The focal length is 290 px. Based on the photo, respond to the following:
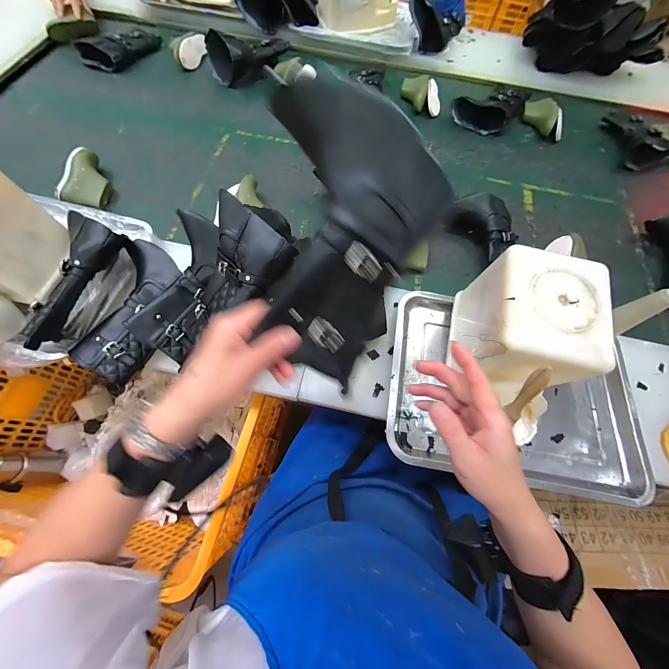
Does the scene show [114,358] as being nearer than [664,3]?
Yes

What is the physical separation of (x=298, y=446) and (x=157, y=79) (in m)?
1.114

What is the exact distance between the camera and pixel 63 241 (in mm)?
488

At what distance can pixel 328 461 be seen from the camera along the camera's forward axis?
1.588 ft

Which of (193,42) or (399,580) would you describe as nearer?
(399,580)

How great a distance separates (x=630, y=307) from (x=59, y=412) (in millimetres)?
1222

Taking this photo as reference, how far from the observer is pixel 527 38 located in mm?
860

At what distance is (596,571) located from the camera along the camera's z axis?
50.0cm

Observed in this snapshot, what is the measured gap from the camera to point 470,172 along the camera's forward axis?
708mm

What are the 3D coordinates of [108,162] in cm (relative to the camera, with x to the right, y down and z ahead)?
(-55.0, -41.9, 69.6)

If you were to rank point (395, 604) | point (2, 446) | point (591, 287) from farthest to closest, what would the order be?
point (2, 446) → point (591, 287) → point (395, 604)

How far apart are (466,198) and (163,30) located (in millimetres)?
1154

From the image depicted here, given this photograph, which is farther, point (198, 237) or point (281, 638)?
point (198, 237)

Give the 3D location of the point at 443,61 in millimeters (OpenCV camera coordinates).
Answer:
(343, -861, 901)

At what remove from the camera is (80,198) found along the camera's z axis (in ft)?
2.034

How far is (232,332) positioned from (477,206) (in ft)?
1.964

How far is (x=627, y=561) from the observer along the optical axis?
507 mm

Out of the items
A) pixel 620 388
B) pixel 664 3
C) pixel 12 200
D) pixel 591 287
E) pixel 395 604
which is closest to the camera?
pixel 395 604

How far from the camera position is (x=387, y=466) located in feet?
1.633

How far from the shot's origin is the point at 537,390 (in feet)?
1.106

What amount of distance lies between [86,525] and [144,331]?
0.257 metres

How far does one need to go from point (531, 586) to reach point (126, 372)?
0.540 m

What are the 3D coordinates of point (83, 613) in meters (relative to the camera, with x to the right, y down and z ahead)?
(-0.155, 0.172, 0.176)
